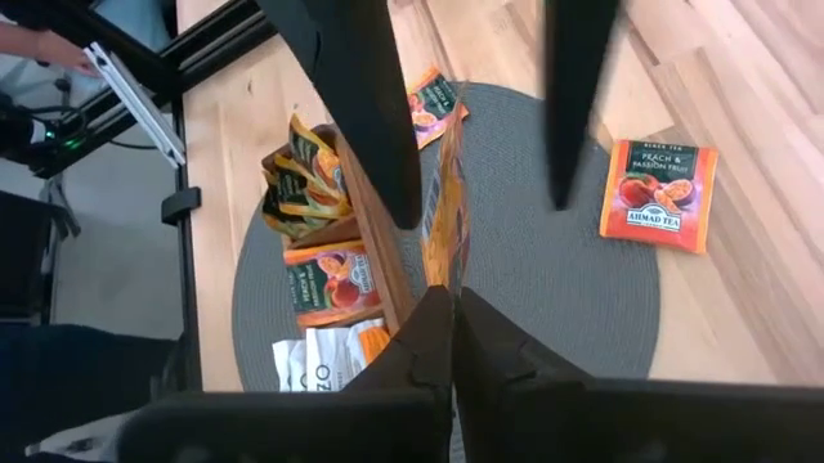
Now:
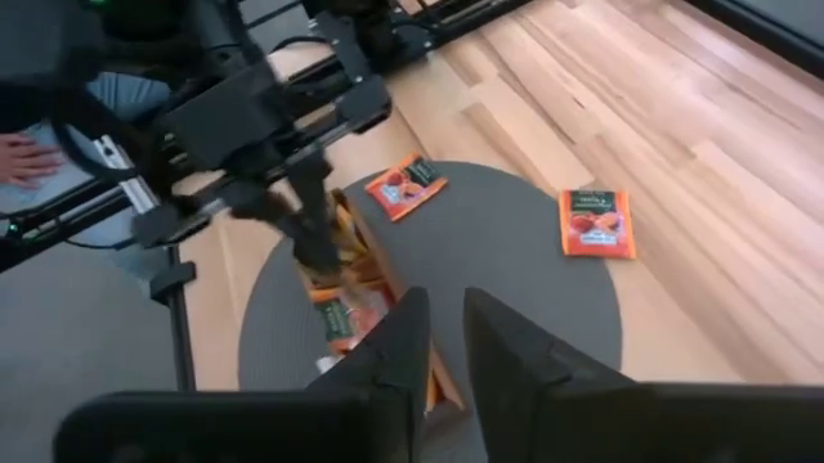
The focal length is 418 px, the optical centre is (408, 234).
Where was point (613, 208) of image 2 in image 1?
[689, 174]
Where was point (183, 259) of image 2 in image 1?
[190, 182]
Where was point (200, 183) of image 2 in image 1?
[208, 94]
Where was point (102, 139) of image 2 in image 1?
[92, 47]
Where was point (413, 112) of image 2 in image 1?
[442, 2]
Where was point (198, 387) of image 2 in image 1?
[199, 322]
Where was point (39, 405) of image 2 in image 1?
[149, 266]
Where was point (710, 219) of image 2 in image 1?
out of view
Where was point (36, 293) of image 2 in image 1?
[137, 169]
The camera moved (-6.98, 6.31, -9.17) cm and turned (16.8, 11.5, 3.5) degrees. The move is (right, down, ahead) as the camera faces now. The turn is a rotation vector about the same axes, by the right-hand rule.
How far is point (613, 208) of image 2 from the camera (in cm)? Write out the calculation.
Match in image 1: (689, 174)
Lens distortion: small
Without the rotation = (689, 174) rotated by (-16.8, -11.5, -3.5) degrees = (579, 285)
Parallax in y = 285 - 208 = 77 px
Pixels from centre = 285 - 234 = 51 px
Depth = (focal length · move down - pixels from centre · move ahead) / parallax = (418 · 6.31 - 51 · (-9.17)) / 77 = (2637.58 - (-467.67)) / 77 = 3105.25 / 77 = 40.3 cm
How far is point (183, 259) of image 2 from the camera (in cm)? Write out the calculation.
Match in image 1: (190, 182)
Lens distortion: small
Without the rotation = (190, 182) rotated by (-16.8, -11.5, -3.5) degrees = (66, 326)
Parallax in x = 66 - 183 = -117 px
Pixels from centre = 66 - 408 = -342 px
Depth = (focal length · move right - pixels from centre · move ahead) / parallax = (418 · (-6.98) - (-342) · (-9.17)) / (-117) = (-2917.64 - 3136.14) / (-117) = -6053.78 / (-117) = 51.7 cm
